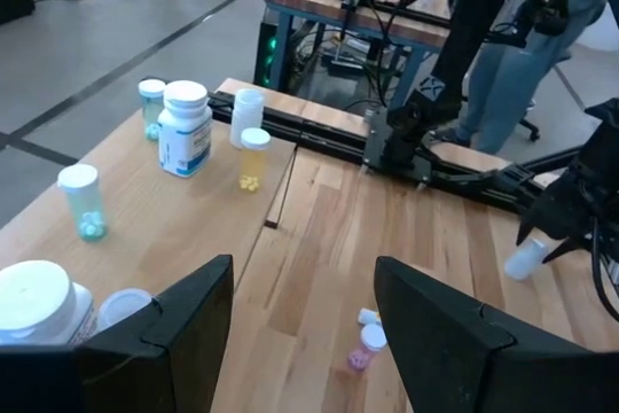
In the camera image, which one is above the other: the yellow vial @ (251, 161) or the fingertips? the yellow vial @ (251, 161)
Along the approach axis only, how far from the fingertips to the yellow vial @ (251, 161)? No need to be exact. 10 in
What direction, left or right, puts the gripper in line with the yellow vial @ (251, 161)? left
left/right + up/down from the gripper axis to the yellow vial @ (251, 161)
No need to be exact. left: 1 in; down: 1 in
